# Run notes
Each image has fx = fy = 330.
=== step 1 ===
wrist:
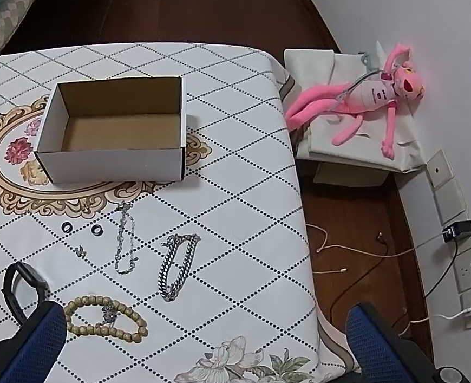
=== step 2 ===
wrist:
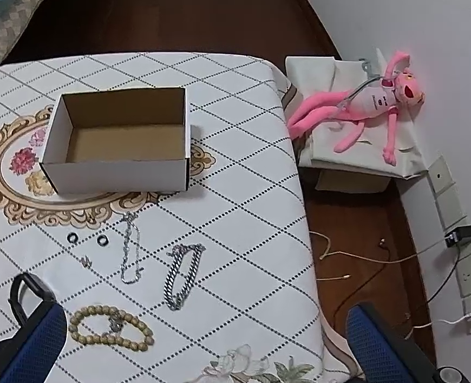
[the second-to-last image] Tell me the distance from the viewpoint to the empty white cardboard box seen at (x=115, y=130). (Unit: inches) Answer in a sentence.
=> The camera sees the empty white cardboard box seen at (x=115, y=130) at a depth of 17.3 in.
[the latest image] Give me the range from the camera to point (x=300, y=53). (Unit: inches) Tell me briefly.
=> The depth of point (x=300, y=53) is 53.7 in.
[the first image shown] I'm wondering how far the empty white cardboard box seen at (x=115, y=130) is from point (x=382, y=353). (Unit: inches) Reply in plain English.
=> Straight-line distance, point (x=382, y=353) to the empty white cardboard box seen at (x=115, y=130): 17.1 in.
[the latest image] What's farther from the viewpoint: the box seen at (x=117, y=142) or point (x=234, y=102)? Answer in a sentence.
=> Comparing how far the box seen at (x=117, y=142) and point (x=234, y=102) are from the camera, the farther is point (x=234, y=102).
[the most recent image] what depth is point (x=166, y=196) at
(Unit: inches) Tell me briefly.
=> The camera sees point (x=166, y=196) at a depth of 16.4 in.
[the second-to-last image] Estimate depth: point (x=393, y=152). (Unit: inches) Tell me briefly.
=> The z-distance from the camera to point (x=393, y=152) is 32.1 in.
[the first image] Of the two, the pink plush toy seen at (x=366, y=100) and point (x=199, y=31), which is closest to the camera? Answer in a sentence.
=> Between the pink plush toy seen at (x=366, y=100) and point (x=199, y=31), the one that comes first in depth is the pink plush toy seen at (x=366, y=100).
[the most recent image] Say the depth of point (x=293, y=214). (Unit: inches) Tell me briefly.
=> Point (x=293, y=214) has a depth from the camera of 16.8 in.
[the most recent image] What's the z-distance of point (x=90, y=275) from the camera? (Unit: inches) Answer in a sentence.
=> Seen from the camera, point (x=90, y=275) lies at a depth of 13.7 in.
